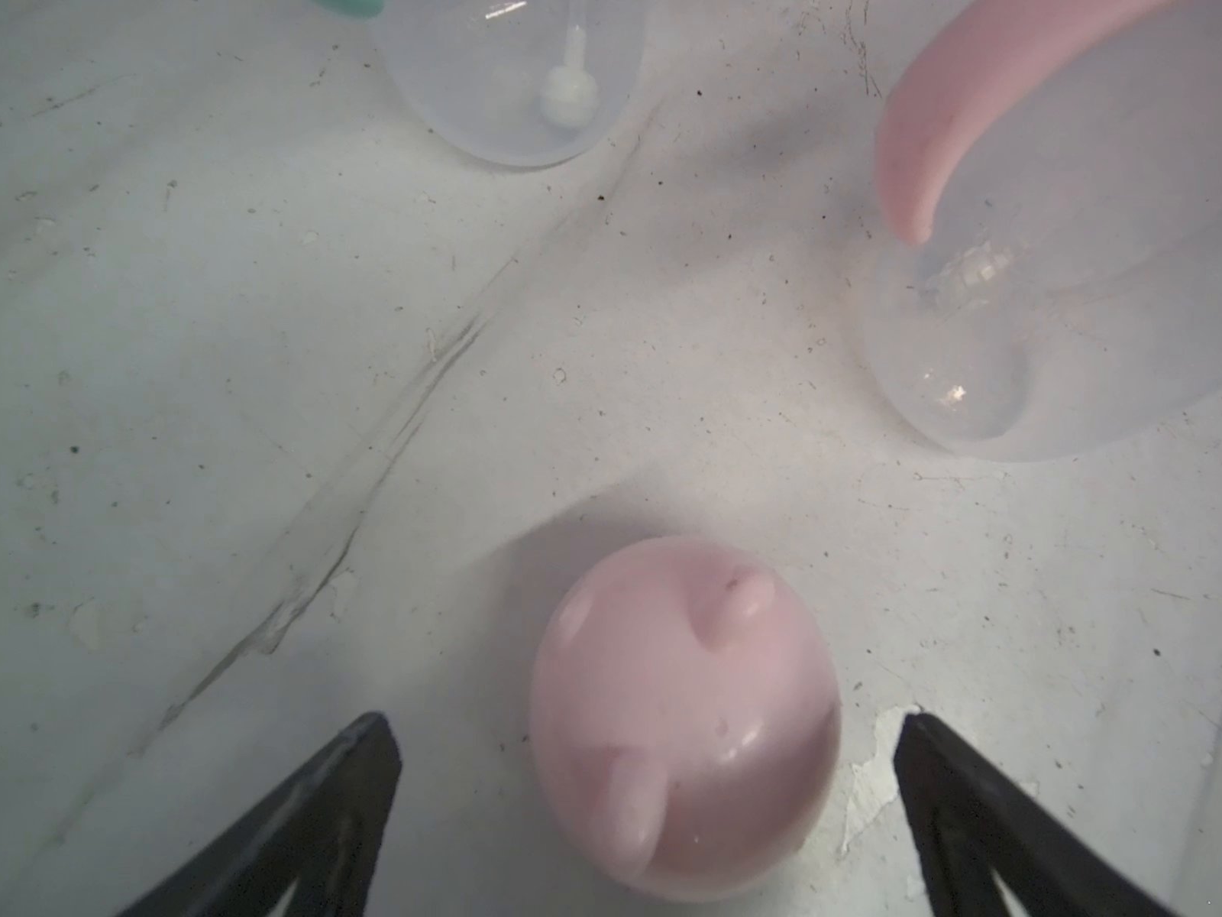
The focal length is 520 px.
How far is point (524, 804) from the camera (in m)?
0.122
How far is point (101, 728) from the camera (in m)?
0.115
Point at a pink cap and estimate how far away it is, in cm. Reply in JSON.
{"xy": [681, 713], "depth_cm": 8.5}
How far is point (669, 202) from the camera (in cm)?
17.3
